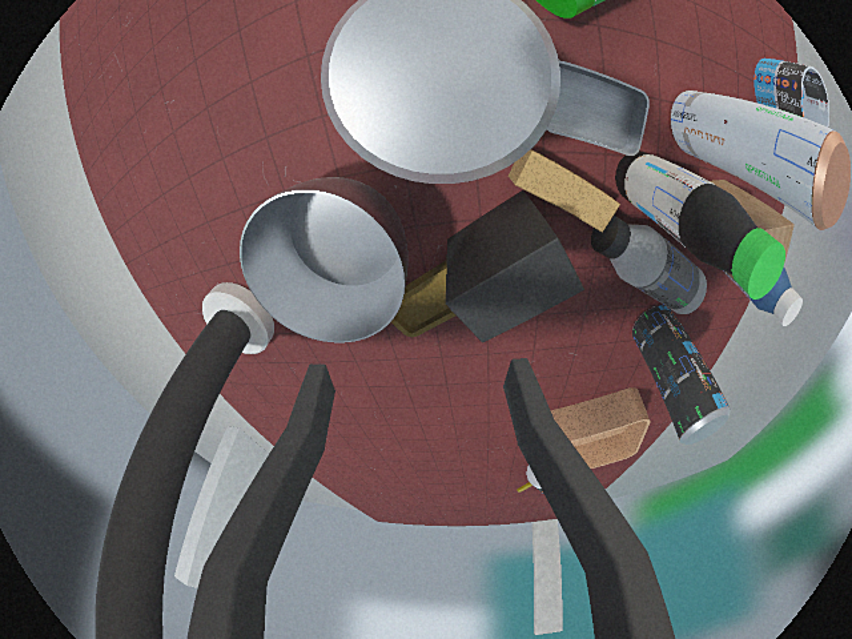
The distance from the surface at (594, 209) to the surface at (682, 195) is 6cm.
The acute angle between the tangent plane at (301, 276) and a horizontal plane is 73 deg.
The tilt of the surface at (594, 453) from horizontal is 90 deg.
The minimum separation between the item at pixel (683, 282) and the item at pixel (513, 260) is 3cm.
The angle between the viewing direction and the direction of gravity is 41 deg.
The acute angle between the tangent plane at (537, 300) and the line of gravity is 90 deg.
